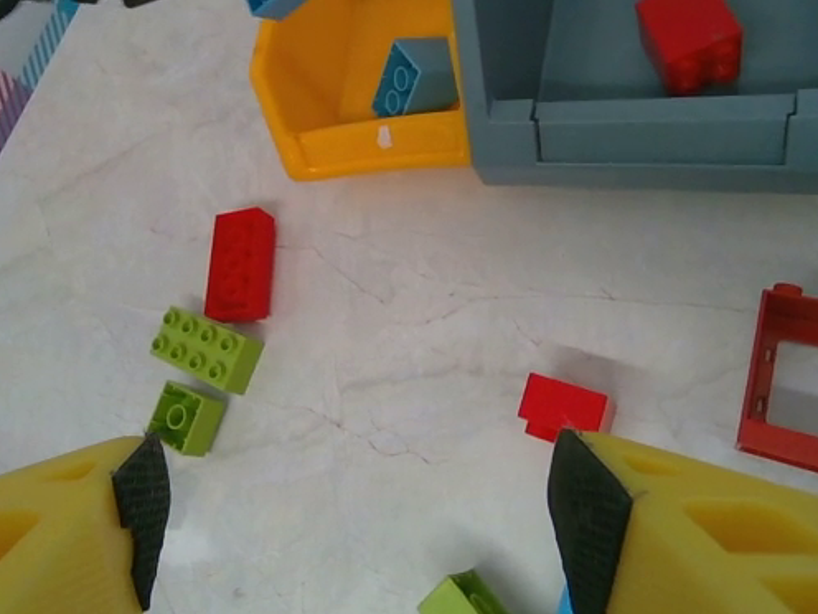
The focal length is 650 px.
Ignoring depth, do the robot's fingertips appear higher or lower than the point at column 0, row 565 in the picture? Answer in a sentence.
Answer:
The robot's fingertips are higher in the picture.
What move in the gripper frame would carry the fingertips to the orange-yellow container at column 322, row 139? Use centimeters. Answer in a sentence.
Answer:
In the end effector's own frame, reaching the orange-yellow container at column 322, row 139 takes a move of 1.6 cm to the left, 4.2 cm down and 26.7 cm forward.
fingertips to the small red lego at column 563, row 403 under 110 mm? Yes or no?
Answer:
no
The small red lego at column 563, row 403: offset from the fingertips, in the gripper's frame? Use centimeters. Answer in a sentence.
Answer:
The hand-frame displacement from the fingertips to the small red lego at column 563, row 403 is 8.4 cm to the right, 10.6 cm down and 13.2 cm forward.
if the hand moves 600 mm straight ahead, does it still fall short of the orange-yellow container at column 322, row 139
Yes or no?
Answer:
no
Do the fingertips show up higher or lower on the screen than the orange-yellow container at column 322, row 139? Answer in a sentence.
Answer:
The fingertips are lower in the image.
